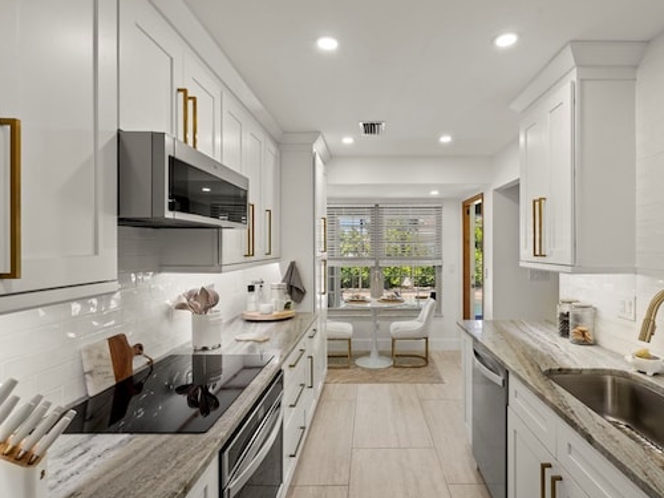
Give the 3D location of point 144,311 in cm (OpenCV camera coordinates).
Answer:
(-89, 30, 207)

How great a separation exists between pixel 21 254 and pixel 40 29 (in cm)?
54

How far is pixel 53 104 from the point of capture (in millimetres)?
1099

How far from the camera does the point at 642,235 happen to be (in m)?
1.93

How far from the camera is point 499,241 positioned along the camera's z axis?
4.37m

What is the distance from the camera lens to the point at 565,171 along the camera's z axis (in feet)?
6.93

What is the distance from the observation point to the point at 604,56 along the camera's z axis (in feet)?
6.46

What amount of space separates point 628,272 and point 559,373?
67 cm

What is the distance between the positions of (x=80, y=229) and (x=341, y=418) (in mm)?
2919

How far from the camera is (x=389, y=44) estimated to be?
6.74 ft

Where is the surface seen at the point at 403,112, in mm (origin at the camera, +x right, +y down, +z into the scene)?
(539, -1023, 3065)

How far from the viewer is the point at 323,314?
13.7ft

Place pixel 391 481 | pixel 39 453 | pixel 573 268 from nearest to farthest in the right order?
pixel 39 453 → pixel 573 268 → pixel 391 481

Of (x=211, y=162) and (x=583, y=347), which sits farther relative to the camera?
(x=583, y=347)

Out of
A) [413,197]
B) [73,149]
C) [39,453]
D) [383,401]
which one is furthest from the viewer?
[413,197]

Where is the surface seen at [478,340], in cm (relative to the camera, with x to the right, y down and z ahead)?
(88, 55, 240)

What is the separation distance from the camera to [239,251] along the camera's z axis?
2538 mm

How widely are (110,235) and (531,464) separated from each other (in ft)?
6.00

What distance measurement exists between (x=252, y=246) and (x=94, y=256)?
1.55 m

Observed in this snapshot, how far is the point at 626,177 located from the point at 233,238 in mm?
2120

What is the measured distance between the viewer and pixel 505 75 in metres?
2.35

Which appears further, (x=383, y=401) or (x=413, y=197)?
(x=413, y=197)
